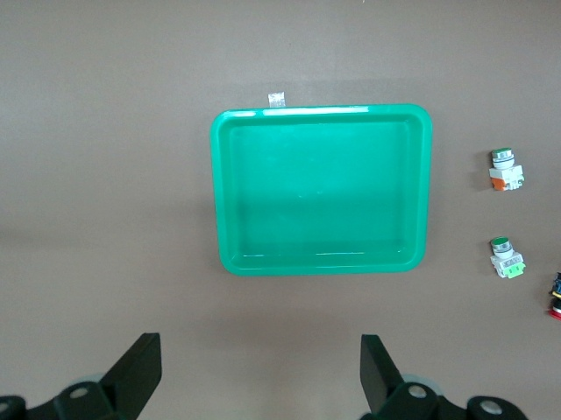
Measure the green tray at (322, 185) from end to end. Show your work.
Real size ≈ 32.6 cm
Edge pixels: (214, 193), (427, 187)
Size in pixels = sqrt((427 - 214)^2 + (193 - 187)^2) = 213 px
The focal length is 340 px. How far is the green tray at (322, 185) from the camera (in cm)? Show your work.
Depth = focal length * real size / size in pixels = 340 * 32.6 / 213 = 52.0 cm
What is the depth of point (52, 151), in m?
0.54
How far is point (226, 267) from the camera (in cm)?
55.1
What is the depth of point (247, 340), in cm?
61.6
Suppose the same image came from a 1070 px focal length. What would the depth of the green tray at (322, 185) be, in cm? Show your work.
Depth = focal length * real size / size in pixels = 1070 * 32.6 / 213 = 163.8 cm
